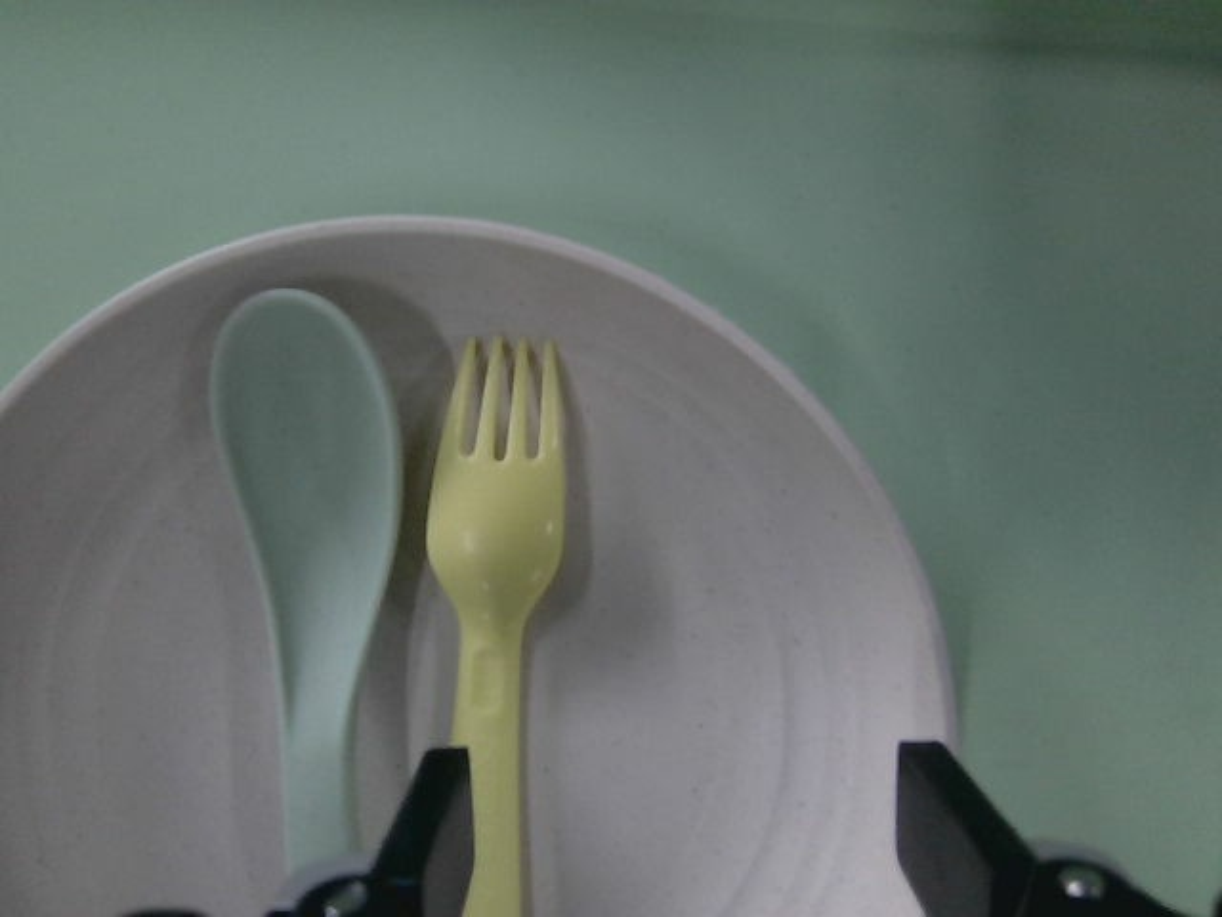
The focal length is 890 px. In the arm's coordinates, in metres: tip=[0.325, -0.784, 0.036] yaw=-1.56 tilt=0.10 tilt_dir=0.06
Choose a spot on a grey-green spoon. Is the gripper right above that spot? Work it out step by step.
Grey-green spoon: at (302, 405)
Where the gripper would land: (673, 733)
Gap right in the picture ≈ -0.073 m
Gap up in the picture ≈ 0.071 m
Picture right, in the arm's axes = (cos(yaw), sin(yaw)) = (cos(-1.56), sin(-1.56)) = (0.011, -1.000)
Picture up, in the arm's axes = (-sin(yaw), cos(yaw)) = (1.000, 0.011)
Move = gap right × picture right + gap up × picture up = -0.073 × (0.011, -1.000) + 0.071 × (1.000, 0.011) = (0.070, 0.074) m
New position = tip + move = (0.325, -0.784) + (0.070, 0.074) = (0.395, -0.710) m
Length of the move = √(0.070² + 0.074²) = 0.102 m
Lined up (within 0.02 m)? 0.102 ≥ 0.02, so no
